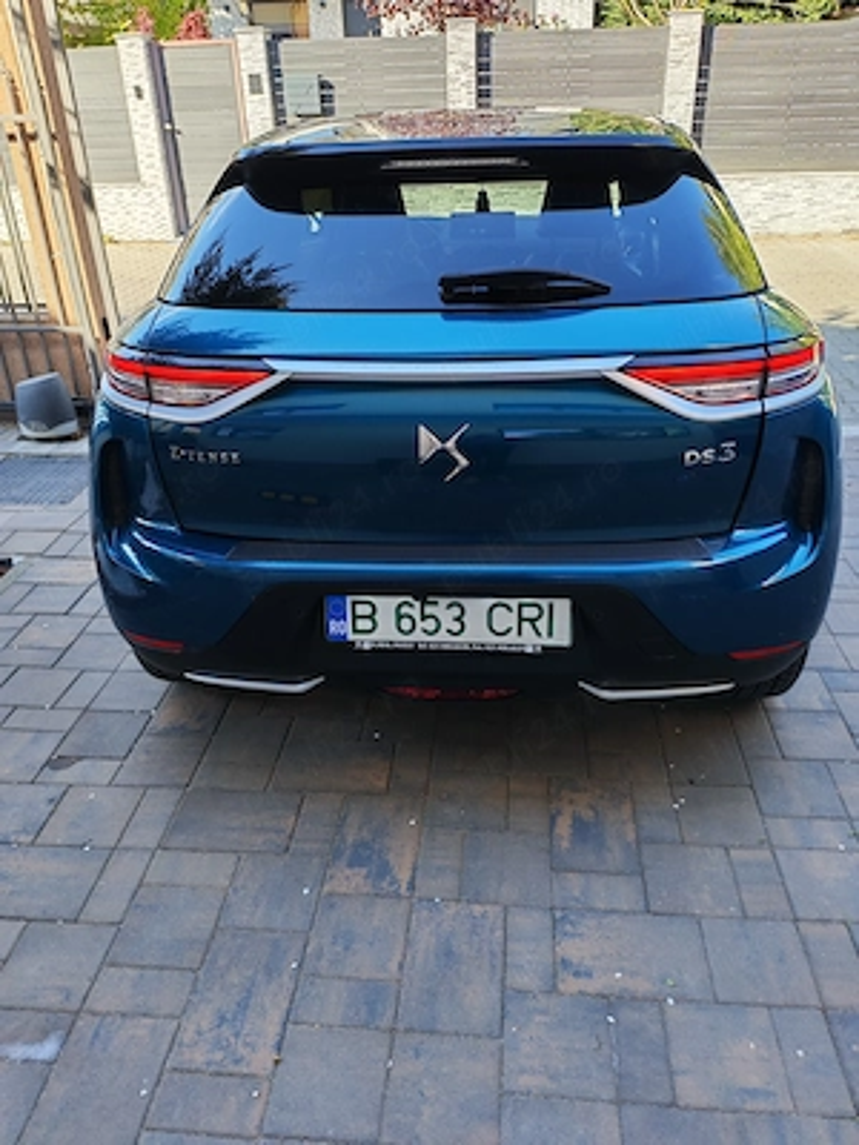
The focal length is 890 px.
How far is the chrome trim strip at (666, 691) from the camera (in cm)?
205.4
